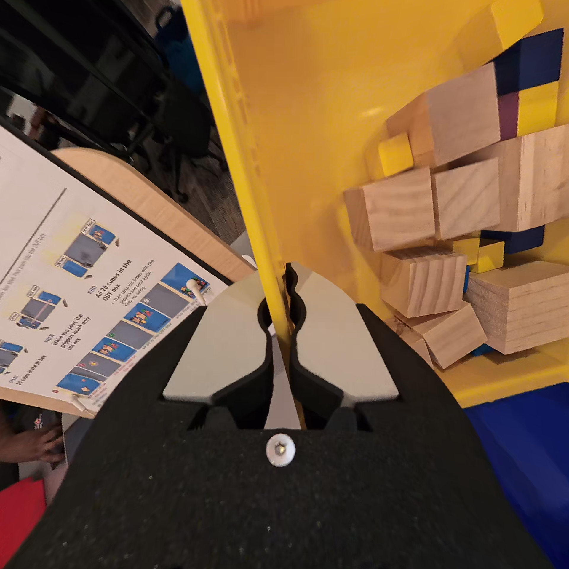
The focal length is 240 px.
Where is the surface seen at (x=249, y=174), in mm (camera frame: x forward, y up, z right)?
(84, 39, -12)

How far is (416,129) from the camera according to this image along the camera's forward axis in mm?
137

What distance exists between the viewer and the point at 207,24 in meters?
0.07

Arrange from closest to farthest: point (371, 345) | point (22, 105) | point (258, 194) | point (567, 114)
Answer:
1. point (371, 345)
2. point (258, 194)
3. point (567, 114)
4. point (22, 105)

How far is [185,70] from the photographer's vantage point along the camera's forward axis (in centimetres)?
160.5

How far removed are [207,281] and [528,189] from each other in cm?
24.7

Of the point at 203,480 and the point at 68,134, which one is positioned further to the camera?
the point at 68,134

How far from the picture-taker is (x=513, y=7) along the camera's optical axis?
0.14 m

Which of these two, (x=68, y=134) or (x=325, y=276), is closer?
(x=325, y=276)

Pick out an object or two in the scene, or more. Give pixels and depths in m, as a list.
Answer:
- printed instruction sheet (92,292): 0.228 m
- yellow box (308,123): 0.154 m
- blue box (529,446): 0.243 m

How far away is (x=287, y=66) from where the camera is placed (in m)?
0.14

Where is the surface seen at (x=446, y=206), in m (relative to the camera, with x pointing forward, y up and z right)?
(0.142, 0.046, 0.096)

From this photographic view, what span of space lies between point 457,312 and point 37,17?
1386 mm

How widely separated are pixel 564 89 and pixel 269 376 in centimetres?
23.3

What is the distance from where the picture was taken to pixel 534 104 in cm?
14.1

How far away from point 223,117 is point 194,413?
0.282 ft

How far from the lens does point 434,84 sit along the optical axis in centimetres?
15.2

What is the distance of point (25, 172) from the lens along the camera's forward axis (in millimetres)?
165
